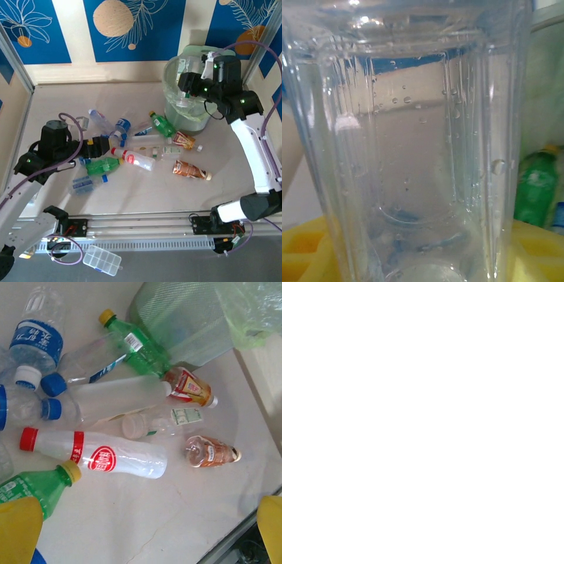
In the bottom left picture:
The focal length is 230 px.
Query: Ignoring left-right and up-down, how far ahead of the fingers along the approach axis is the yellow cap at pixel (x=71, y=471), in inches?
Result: Close to 6.3in.
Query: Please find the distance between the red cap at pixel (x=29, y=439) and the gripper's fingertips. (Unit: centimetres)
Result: Estimated at 24.3cm.
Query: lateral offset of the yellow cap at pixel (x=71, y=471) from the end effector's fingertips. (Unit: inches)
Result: It comes to 3.7in left.
